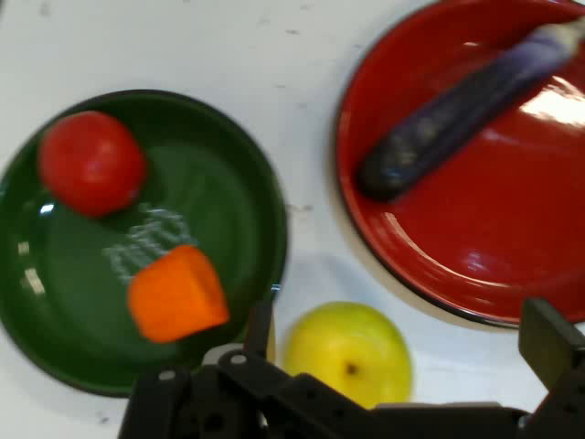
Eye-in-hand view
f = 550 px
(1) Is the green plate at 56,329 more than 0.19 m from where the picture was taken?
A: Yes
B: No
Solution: A
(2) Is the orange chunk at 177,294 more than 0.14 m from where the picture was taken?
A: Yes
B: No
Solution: A
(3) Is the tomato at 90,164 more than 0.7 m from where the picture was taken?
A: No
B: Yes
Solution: A
